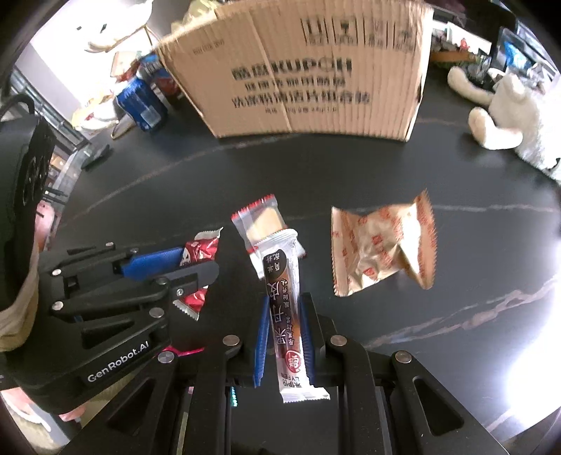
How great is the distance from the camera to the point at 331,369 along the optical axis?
67 millimetres

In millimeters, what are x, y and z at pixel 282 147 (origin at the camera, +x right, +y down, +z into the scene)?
(-2, -102, 219)

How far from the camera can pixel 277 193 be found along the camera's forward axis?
200 millimetres

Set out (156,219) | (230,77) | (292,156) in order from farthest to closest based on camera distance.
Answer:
(156,219), (292,156), (230,77)

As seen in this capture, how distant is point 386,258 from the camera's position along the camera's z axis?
0.126m

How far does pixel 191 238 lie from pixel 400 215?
0.190m

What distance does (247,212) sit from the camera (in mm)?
191

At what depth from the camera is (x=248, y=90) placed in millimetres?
167

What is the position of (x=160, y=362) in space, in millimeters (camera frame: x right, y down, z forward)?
(-45, 44, 60)

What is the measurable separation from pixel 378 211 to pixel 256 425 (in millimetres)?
199

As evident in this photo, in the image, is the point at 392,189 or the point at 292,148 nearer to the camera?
the point at 392,189

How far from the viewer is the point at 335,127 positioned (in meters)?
0.197

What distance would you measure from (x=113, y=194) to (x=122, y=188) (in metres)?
0.030

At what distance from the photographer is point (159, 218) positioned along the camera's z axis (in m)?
0.231

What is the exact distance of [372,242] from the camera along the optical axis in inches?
5.12

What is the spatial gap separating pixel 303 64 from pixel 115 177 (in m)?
0.376

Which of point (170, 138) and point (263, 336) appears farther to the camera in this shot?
point (170, 138)

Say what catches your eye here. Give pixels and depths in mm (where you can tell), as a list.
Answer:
- orange-printed wrapper (382, 245): 125 mm
- long brown-and-white snack bar (285, 308): 115 mm
- clear cracker packet (261, 224)
- dark marbled table (420, 332): 132 mm
- white plush toy (508, 119)
- big cardboard box (315, 70): 133 mm
